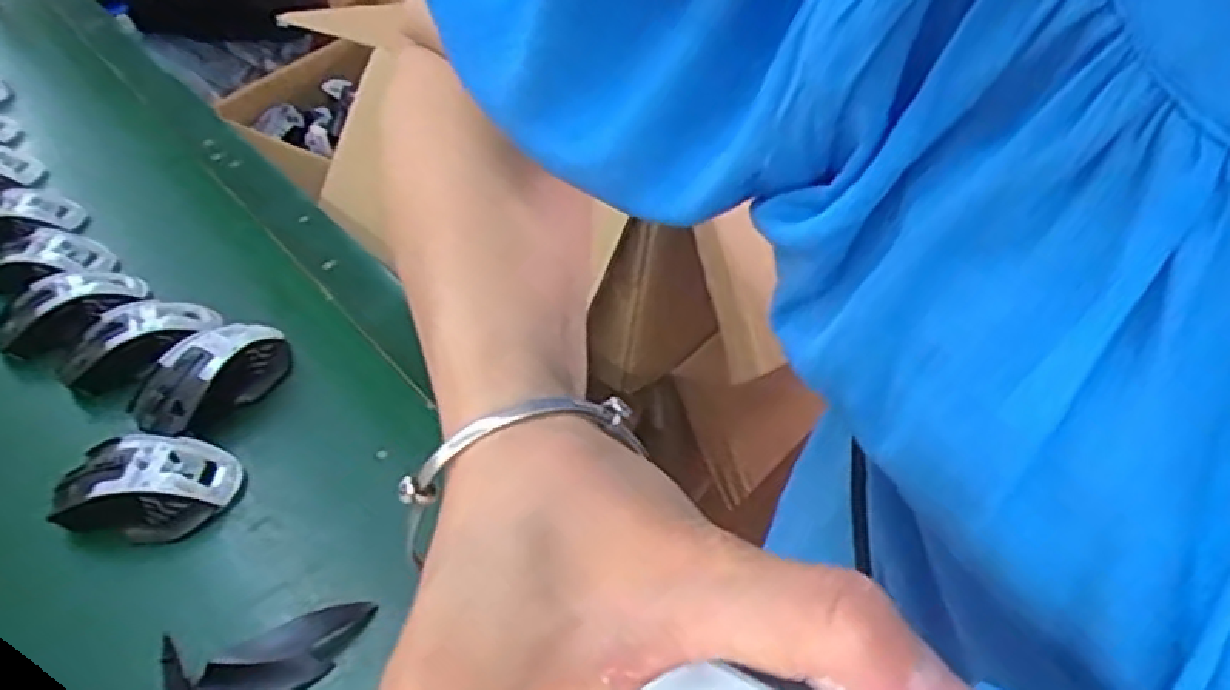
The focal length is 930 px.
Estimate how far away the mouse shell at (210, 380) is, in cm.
66.5
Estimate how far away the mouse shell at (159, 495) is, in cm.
59.1
